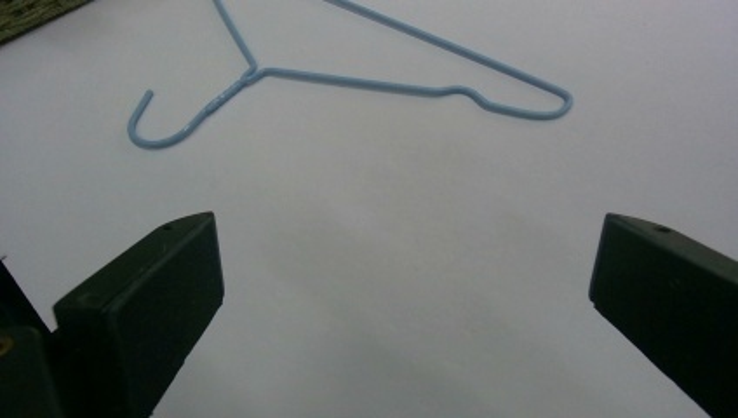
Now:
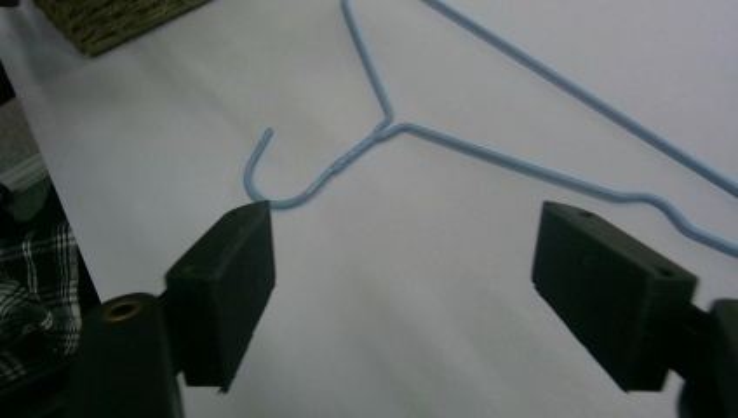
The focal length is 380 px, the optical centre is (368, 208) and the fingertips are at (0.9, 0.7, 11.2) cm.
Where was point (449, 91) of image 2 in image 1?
[303, 41]
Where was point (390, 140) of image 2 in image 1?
[256, 83]
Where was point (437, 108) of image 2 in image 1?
[294, 54]
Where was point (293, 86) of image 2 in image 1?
[169, 56]
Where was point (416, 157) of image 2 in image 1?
[280, 93]
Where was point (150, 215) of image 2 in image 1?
[40, 173]
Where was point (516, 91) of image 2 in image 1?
[356, 33]
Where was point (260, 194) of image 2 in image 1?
[144, 139]
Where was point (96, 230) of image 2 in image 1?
out of view
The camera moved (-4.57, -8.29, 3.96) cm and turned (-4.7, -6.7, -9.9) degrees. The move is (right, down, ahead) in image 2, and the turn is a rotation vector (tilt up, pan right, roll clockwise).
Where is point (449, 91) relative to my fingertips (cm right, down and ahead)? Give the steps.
Same point in image 1: (303, 41)
Lens distortion: small
With the camera's turn undone = (303, 41) rotated by (4.7, 6.7, 9.9) degrees = (379, -1)
Disparity in y = -1 - 91 = -92 px
Pixels from centre = -1 - 208 = -209 px
Depth = (focal length × move down - pixels from centre × move ahead) / disparity = (380 × (-8.29) - (-209) × 3.96) / (-92) = (-3150.2 - (-827.64)) / (-92) = -2322.56 / (-92) = 25.2 cm
Right of the camera = (x - centre x) × depth / focal length = (449 - 368) × 25.2 / 380 = 5.4 cm
Down from the camera = (y - centre y) × depth / focal length = (91 - 208) × 25.2 / 380 = -7.8 cm
From the fingertips = (right, down, depth) - fingertips = (5.4, -7.8, 25.2) - (0.9, 0.7, 11.2) = (4.5, -8.5, 14.0) cm
Between the fingers? no
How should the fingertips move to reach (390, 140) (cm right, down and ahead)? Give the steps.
Same point in image 1: (256, 83)
Lens distortion: small
With the camera's turn undone = (256, 83) rotated by (4.7, 6.7, 9.9) degrees = (326, 37)
Disparity in y = 37 - 140 = -103 px
Pixels from centre = 37 - 208 = -171 px
Depth = (focal length × move down - pixels from centre × move ahead) / disparity = (380 × (-8.29) - (-171) × 3.96) / (-103) = (-3150.2 - (-677.16)) / (-103) = -2473.04 / (-103) = 24.0 cm
Right of the camera = (x - centre x) × depth / focal length = (390 - 368) × 24.0 / 380 = 1.4 cm
Down from the camera = (y - centre y) × depth / focal length = (140 - 208) × 24.0 / 380 = -4.3 cm
From the fingertips = (right, down, depth) - fingertips = (1.4, -4.3, 24.0) - (0.9, 0.7, 11.2) = (0.5, -5.0, 12.8) cm
Between the fingers? no
